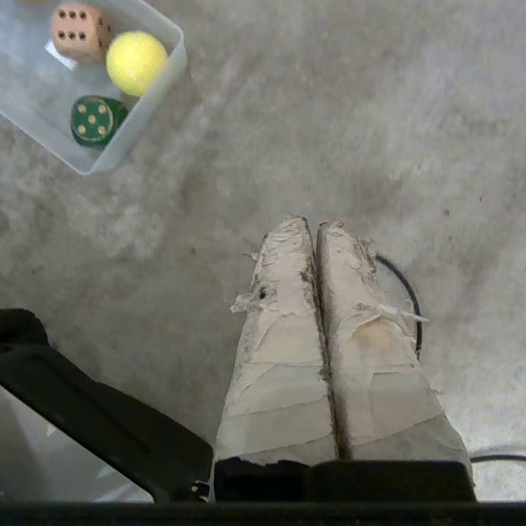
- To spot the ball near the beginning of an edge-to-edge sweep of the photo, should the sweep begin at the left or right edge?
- Left.
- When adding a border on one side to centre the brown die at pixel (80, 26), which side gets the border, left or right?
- Left.
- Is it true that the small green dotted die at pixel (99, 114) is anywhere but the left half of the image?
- No.
